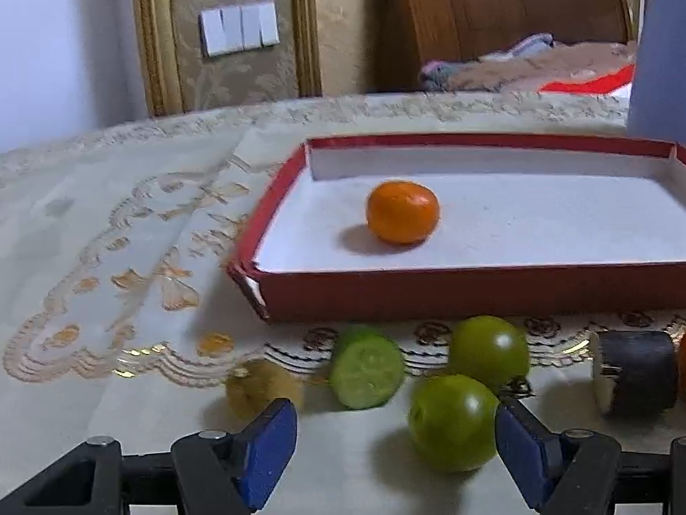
Prompt: Which way would a fan aimed from the cucumber chunk at the small brownish fruit near 255,389 push the air, left or right as seen by the camera?
Response: left

Prompt: If the wrist camera rolled 180 degrees about its lens axis, on which side of the small brownish fruit near 255,389 would the cucumber chunk appear, right or left?
Response: left

